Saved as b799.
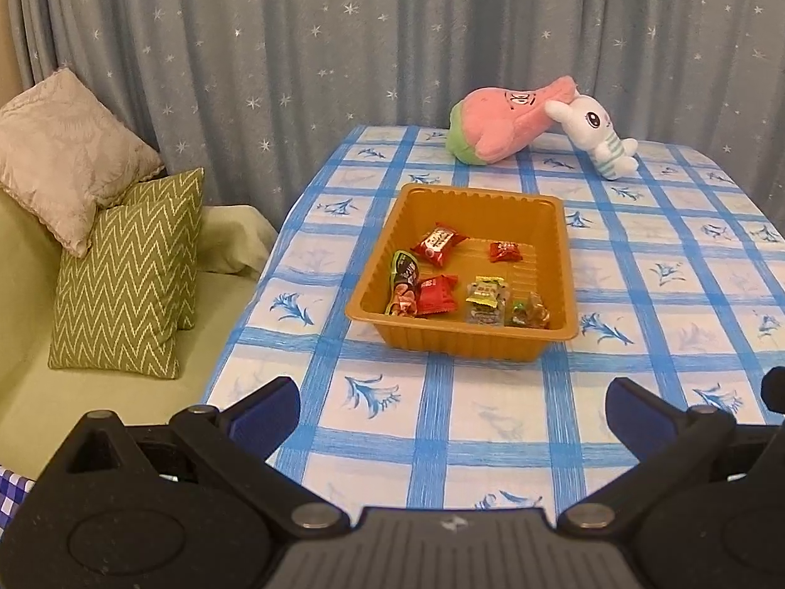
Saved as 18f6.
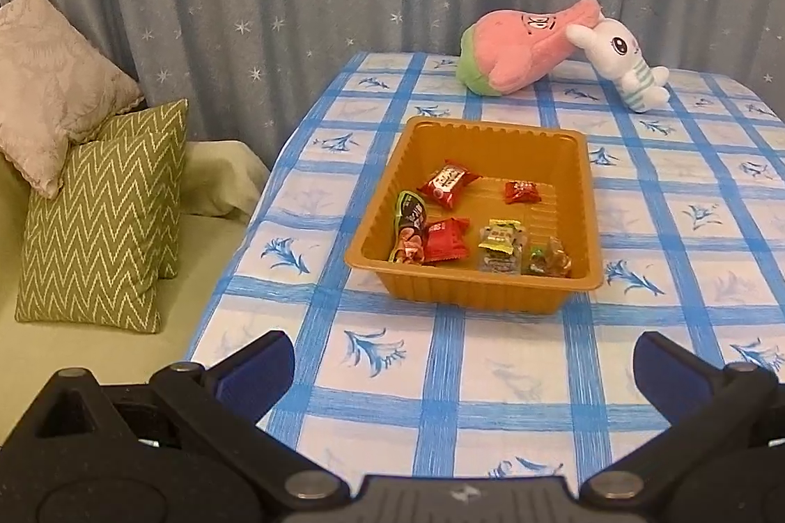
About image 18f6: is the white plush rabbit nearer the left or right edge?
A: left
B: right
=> B
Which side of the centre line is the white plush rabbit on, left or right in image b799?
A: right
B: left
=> A
